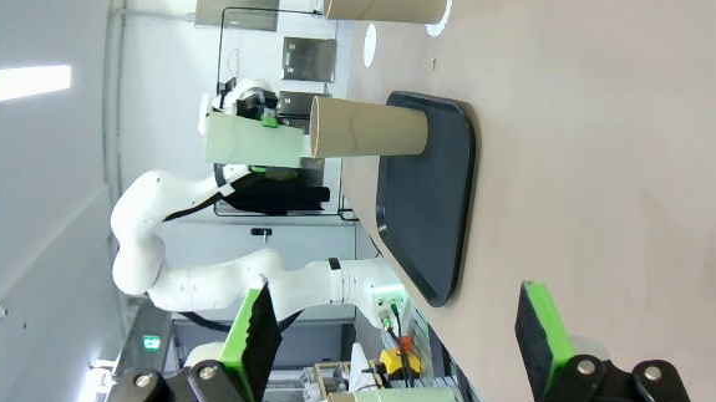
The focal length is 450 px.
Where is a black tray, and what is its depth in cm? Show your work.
Location: (425, 188)
Opposite edges: (413, 281), (434, 97)
Apparent span = √((434 − 413)² + (281 − 97)²) = 185 px
Actual span ≈ 26.3 cm
Depth = focal length × actual span ÷ apparent span = 450 × 26.3 ÷ 185 = 64.0 cm
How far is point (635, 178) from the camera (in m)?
0.275
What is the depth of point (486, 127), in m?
0.477
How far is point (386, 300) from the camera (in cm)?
106.9
